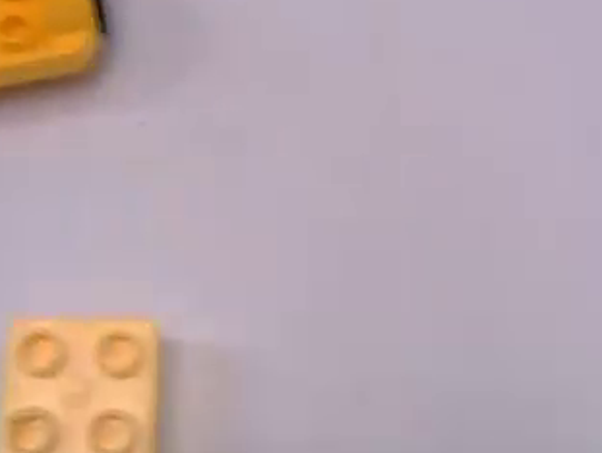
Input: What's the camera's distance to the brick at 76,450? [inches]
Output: Roughly 5.9 inches.
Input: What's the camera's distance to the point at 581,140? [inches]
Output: Roughly 8.4 inches.
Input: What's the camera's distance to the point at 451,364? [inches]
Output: Roughly 7.4 inches.
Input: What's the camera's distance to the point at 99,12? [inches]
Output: Roughly 7.6 inches.
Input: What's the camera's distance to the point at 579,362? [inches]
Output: Roughly 7.5 inches.
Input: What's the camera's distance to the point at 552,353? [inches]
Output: Roughly 7.5 inches.
